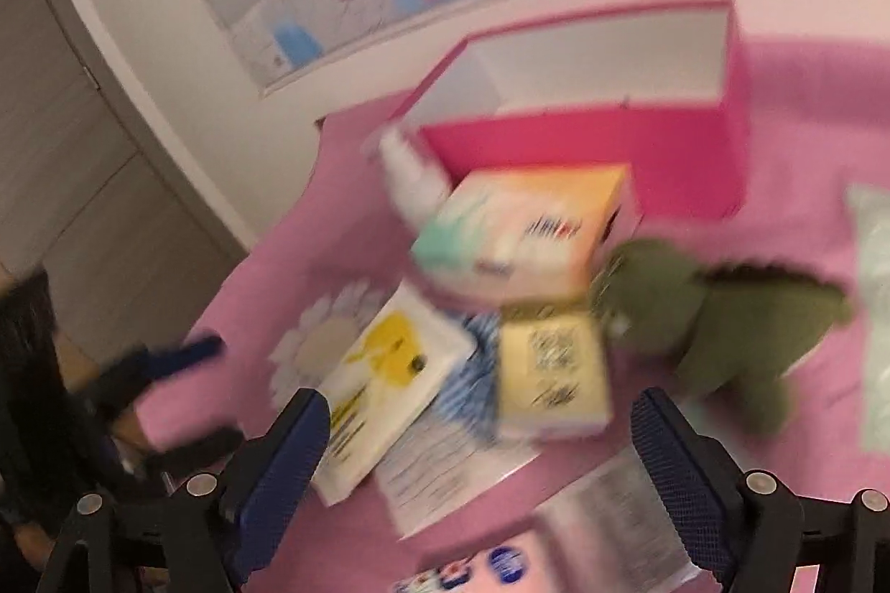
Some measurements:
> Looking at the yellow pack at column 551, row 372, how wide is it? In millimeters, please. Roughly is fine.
53 mm
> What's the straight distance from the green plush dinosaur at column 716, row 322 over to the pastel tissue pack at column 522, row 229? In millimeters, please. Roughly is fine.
122 mm
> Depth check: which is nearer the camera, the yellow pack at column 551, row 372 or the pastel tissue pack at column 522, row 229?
The yellow pack
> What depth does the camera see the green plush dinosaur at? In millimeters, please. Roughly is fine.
170 mm
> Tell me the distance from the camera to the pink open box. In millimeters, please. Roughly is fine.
260 mm
